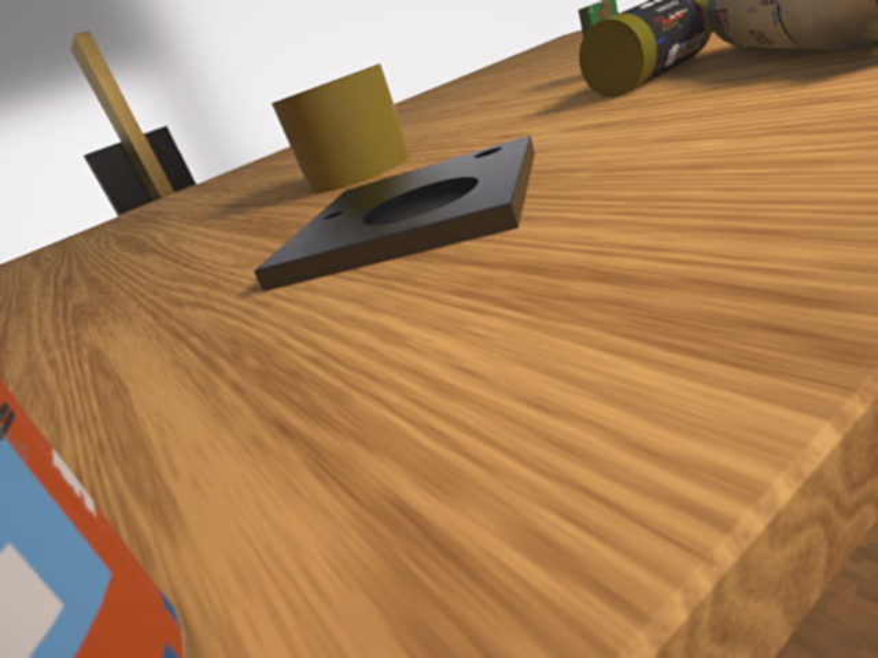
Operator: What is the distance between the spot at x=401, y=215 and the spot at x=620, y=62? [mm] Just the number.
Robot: 200
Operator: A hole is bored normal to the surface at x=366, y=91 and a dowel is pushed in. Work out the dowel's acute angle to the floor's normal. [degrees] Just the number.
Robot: 89
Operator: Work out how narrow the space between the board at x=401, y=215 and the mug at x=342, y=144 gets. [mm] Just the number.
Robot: 71
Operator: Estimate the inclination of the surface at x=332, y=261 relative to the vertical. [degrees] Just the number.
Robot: 0
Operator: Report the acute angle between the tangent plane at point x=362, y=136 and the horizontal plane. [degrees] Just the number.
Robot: 88
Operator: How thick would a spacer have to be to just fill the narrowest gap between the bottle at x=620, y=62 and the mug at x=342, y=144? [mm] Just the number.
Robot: 130
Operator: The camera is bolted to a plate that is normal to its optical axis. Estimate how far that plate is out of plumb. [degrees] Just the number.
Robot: 24
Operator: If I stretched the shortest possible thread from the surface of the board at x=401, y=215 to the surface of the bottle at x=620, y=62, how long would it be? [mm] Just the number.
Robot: 107
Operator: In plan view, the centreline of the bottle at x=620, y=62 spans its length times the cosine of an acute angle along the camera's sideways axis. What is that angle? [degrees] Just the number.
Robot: 42
